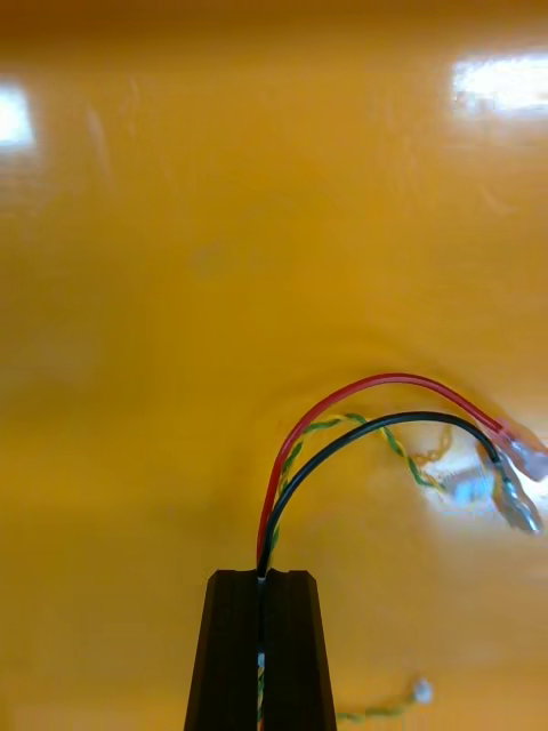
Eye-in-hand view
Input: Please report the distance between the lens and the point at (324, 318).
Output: about 103 millimeters
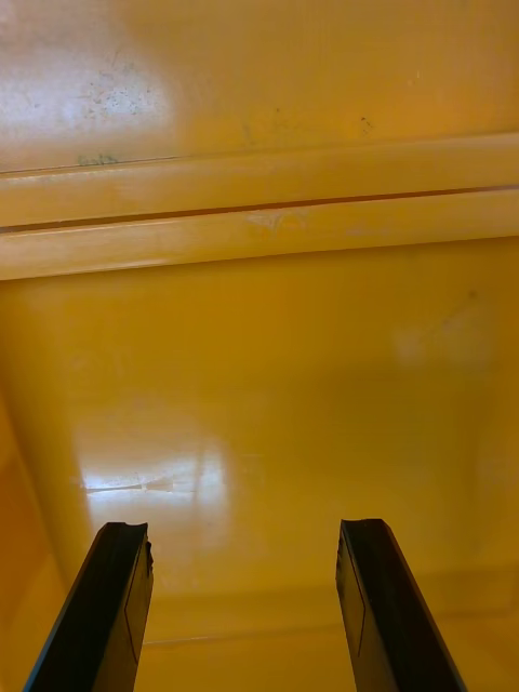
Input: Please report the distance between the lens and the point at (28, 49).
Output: about 171 millimeters
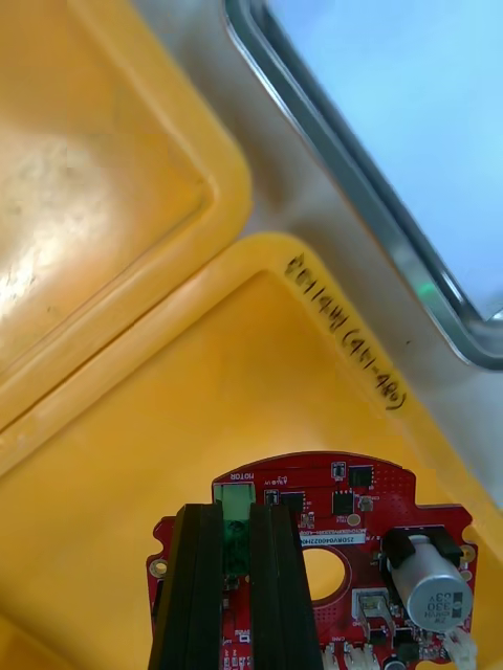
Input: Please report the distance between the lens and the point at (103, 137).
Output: about 207 millimeters
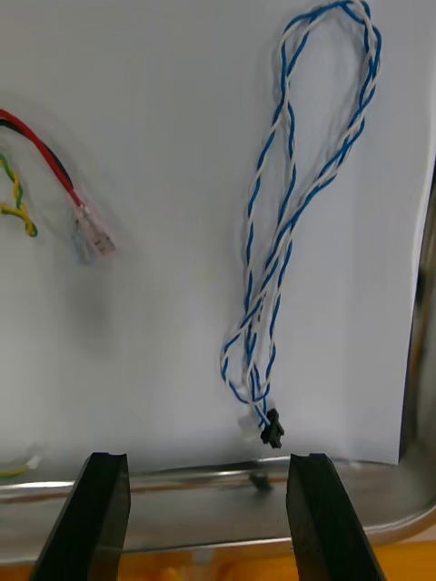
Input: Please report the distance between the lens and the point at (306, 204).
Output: about 120 millimeters
